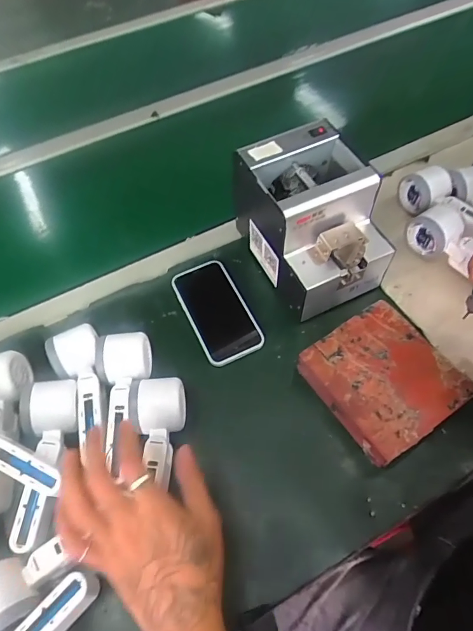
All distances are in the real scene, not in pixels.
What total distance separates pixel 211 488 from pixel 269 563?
8.9cm

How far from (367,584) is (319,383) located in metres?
0.269

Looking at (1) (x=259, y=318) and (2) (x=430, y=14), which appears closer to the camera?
(1) (x=259, y=318)

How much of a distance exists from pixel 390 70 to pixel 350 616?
1127 millimetres

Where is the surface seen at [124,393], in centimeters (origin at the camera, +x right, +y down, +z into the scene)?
(-12.0, 8.4, 45.3)

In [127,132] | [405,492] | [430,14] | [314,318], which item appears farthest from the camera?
[430,14]

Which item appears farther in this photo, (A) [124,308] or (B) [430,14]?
(B) [430,14]

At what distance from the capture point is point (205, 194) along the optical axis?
99.5cm

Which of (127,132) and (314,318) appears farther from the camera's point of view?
(127,132)

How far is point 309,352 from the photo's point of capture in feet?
1.552

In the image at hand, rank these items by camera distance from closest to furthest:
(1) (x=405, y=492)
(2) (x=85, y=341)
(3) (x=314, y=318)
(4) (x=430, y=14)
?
(1) (x=405, y=492) < (2) (x=85, y=341) < (3) (x=314, y=318) < (4) (x=430, y=14)

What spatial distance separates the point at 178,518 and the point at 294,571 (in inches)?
6.02

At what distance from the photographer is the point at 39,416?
43.6 cm

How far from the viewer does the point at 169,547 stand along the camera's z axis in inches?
12.44

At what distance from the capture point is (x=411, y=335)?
47.8cm

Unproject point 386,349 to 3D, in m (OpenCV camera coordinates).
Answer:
(0.169, 0.038, 0.475)

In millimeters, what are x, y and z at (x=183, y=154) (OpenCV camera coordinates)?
(-109, -330, 867)

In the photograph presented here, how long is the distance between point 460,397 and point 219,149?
685 mm

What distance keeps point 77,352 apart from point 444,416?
400mm

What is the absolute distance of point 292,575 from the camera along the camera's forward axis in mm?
403

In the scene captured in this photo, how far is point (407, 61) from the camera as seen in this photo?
1.039m

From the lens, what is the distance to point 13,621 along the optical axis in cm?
35.2

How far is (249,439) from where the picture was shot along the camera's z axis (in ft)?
1.521
